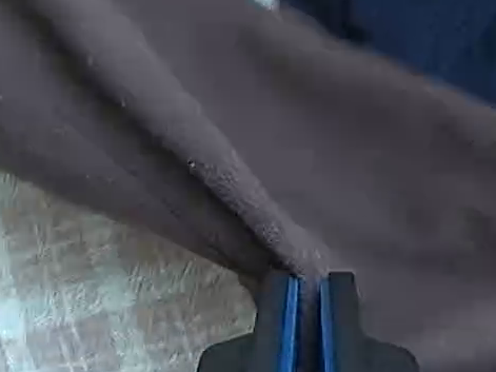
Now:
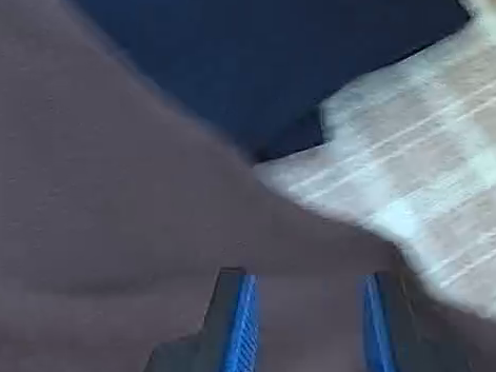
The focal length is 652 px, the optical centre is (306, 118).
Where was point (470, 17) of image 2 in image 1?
out of view
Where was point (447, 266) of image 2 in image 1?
out of view
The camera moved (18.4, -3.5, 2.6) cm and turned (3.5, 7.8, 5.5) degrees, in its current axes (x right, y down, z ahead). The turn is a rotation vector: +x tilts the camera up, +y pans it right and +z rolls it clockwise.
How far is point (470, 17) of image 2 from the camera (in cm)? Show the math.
In image 1: out of view, so can't triangulate
Depth ≈ 29.6 cm
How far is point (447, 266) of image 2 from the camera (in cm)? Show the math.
In image 1: out of view, so can't triangulate
Depth ≈ 24.4 cm
